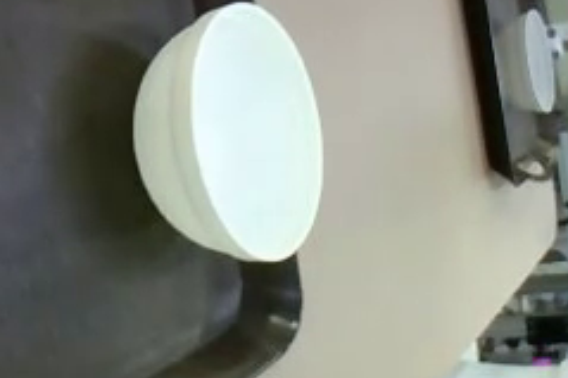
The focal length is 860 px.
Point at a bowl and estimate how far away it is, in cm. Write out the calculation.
Pixel: (224, 120)
Edge pixels: (228, 5), (228, 253)
Apparent span = 253 − 5 = 248 px
Real span ≈ 10.2 cm
Depth = focal length × real span ÷ apparent span = 860 × 10.2 ÷ 248 = 35.4 cm
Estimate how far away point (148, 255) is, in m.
0.380
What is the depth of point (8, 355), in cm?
30.1
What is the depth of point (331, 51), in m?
0.572
